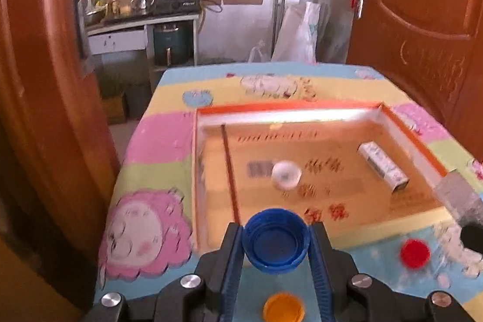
**Question:** I need to know which is nearer the camera, the white plastic bottle cap or the cartoon sheep cloth at pixel (147, 229).
**Answer:** The cartoon sheep cloth.

**Question:** I'm curious how wide the white plastic bottle cap is. Measure in inches.
**Answer:** 1.3 inches.

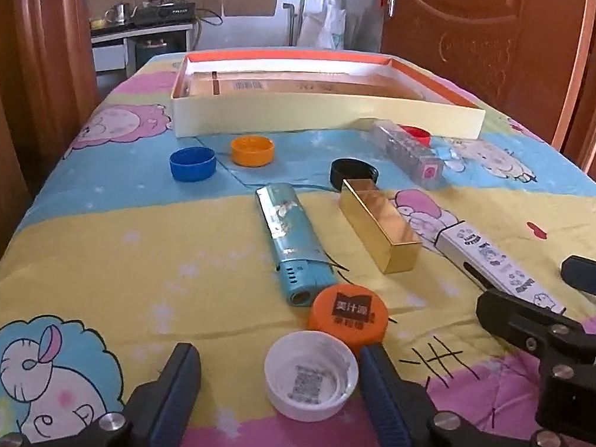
**Question:** I need to know which is nearer the camera, the gold box at pixel (384, 232) or the white plastic bottle cap.
**Answer:** The white plastic bottle cap.

**Question:** I'm curious how wide the gold box at pixel (384, 232) is. Measure in inches.
**Answer:** 0.9 inches.

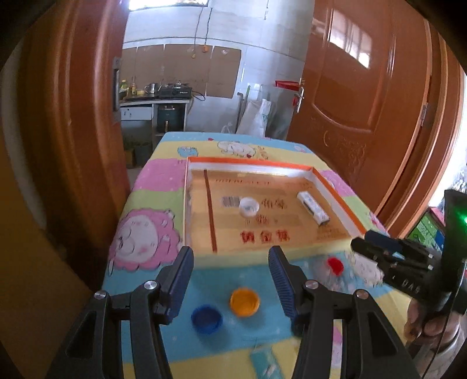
**Question:** I need to know which is nearer the camera, the cartoon sheep cloth at pixel (146, 240) or the white plastic bottle cap.
**Answer:** The cartoon sheep cloth.

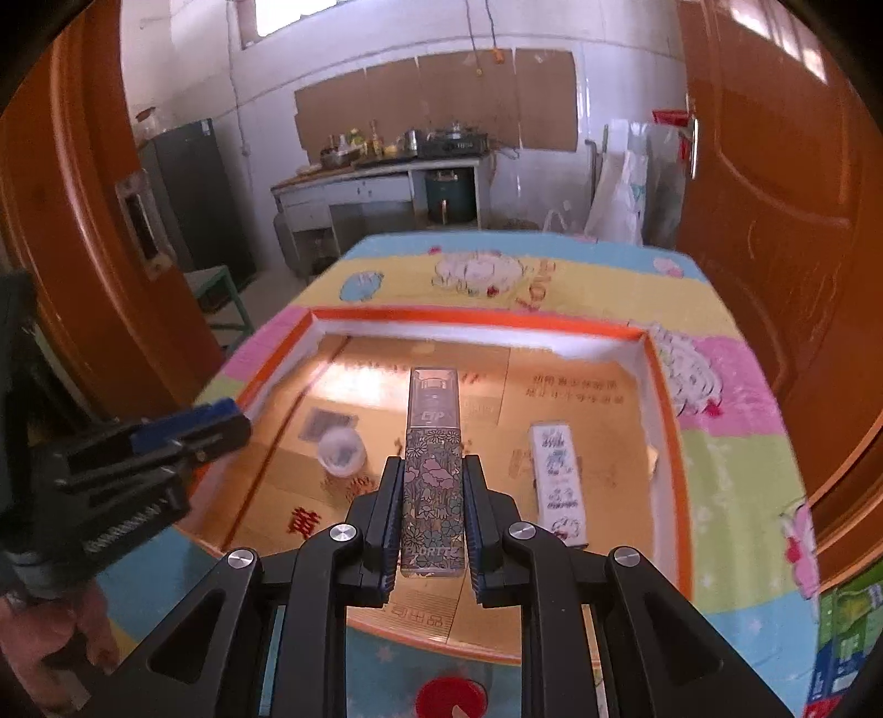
**Question:** I need to know which is nearer the camera, the cartoon sheep cloth at pixel (473, 273) or the floral lip-product box at pixel (434, 549).
**Answer:** The floral lip-product box.

